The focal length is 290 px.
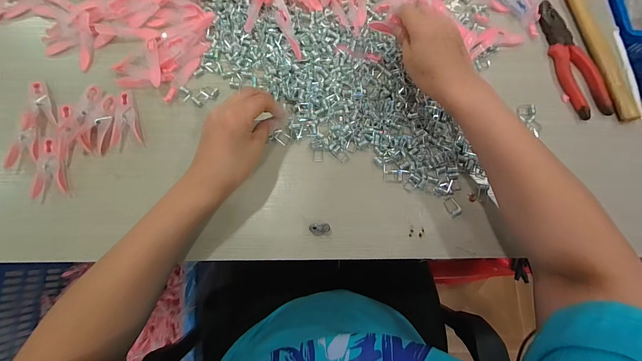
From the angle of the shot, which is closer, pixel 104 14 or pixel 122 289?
pixel 122 289

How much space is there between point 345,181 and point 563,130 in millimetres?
323

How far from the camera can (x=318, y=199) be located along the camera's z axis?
36.8 centimetres

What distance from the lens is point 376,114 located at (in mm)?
384

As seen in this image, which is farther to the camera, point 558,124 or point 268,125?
point 558,124

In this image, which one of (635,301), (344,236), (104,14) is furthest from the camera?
(104,14)

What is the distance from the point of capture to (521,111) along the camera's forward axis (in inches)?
15.80

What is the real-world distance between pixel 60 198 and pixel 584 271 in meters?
0.551

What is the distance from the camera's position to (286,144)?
0.379 m

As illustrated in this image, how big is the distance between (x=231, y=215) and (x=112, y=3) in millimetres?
341

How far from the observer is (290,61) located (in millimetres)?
399

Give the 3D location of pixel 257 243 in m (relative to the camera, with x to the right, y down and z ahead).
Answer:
(-0.075, 0.075, 0.351)

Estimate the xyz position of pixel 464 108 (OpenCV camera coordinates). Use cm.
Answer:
(14.7, -7.4, 30.2)

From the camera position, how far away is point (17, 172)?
34.4 centimetres

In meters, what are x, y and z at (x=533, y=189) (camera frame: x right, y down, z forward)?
(0.199, 0.009, 0.276)

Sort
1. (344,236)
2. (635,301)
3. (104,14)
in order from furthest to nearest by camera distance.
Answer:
1. (104,14)
2. (344,236)
3. (635,301)

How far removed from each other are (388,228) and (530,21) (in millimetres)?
377

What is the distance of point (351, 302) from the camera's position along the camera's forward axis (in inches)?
17.14

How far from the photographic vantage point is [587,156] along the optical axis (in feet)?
1.342

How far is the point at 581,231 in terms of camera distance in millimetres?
258

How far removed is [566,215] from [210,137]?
336 mm

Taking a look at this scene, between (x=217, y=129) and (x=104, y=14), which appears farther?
(x=104, y=14)

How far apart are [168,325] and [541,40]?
939mm
